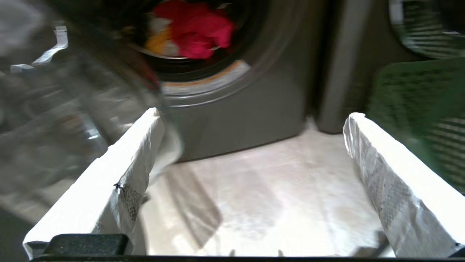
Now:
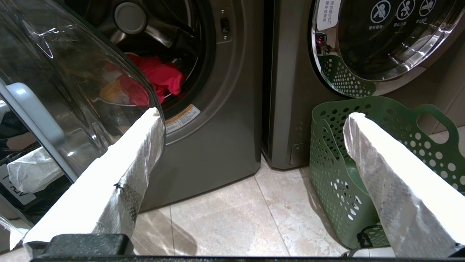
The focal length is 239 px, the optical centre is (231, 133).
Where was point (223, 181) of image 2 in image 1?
[266, 139]
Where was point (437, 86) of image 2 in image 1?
out of view
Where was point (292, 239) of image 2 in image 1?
[331, 205]
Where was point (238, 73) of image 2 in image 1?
[294, 25]
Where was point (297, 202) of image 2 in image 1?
[342, 168]
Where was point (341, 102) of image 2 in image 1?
[415, 63]
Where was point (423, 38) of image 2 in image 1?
out of view
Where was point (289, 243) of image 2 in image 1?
[328, 208]
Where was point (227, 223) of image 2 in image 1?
[266, 181]
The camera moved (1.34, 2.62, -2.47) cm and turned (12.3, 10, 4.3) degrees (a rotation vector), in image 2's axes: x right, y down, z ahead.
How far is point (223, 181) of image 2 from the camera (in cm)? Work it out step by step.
Same point in image 1: (266, 139)
Lens distortion: small
Corrected for the turn = (266, 139) rotated by (-12.3, -10, -4.3) degrees = (227, 190)
Shift in y = 190 - 181 = 9 px, too small to triangulate
Estimated depth ≈ 86.4 cm
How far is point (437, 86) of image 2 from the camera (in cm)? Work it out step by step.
Same point in image 1: out of view, so can't triangulate
Estimated depth ≈ 87.1 cm
